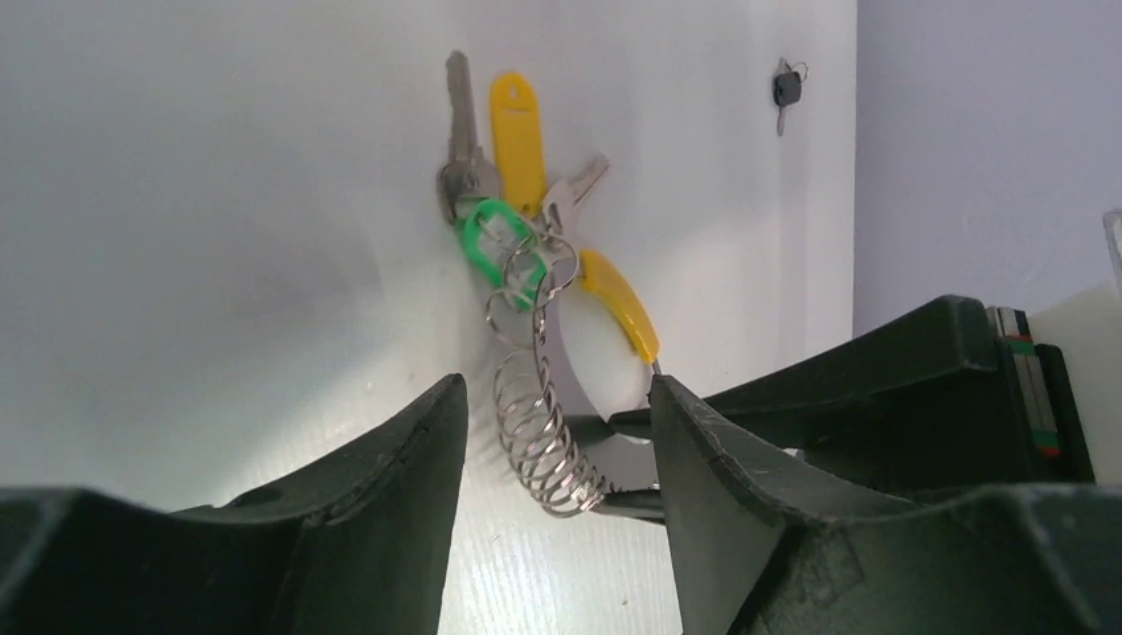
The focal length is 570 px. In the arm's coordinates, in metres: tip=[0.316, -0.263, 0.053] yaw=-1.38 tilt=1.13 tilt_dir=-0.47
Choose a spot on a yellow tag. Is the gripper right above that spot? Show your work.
Yellow tag: at (516, 126)
Where the gripper would land: (438, 369)
Gap right in the picture ~ 0.033 m
Gap up in the picture ~ 0.079 m
Picture right, in the arm's axes = (cos(yaw), sin(yaw)) = (cos(-1.38), sin(-1.38)) = (0.190, -0.982)
Picture up, in the arm's axes = (-sin(yaw), cos(yaw)) = (0.982, 0.190)
Move = gap right * picture right + gap up * picture up = 0.033 * (0.190, -0.982) + 0.079 * (0.982, 0.190) = (0.084, -0.017) m
Target = tip + move = (0.316, -0.263) + (0.084, -0.017) = (0.400, -0.280) m
Distance to move = sqrt(0.084**2 + (-0.017)**2) = 0.086 m
Lined up (within 0.02 m)? 0.086 >= 0.02, so no
